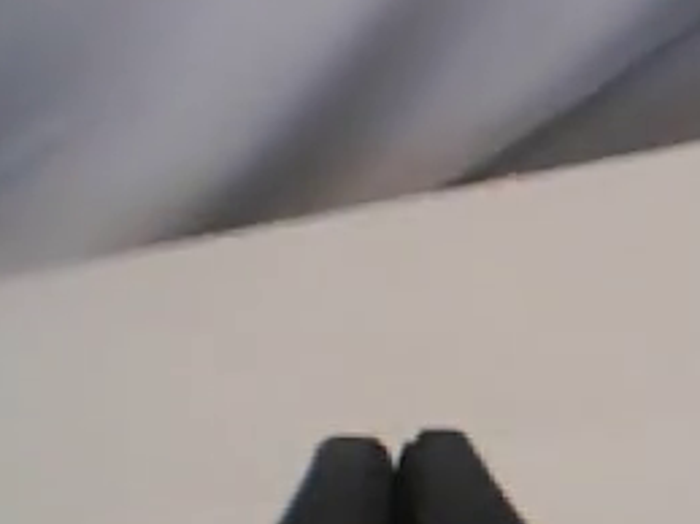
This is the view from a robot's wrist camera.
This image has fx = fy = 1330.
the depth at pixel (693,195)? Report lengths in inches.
24.7 in
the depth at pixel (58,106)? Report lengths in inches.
37.6 in
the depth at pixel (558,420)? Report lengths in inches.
19.6 in
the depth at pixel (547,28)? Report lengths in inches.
36.1 in
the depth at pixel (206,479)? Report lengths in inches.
20.6 in
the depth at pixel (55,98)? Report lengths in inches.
37.4 in
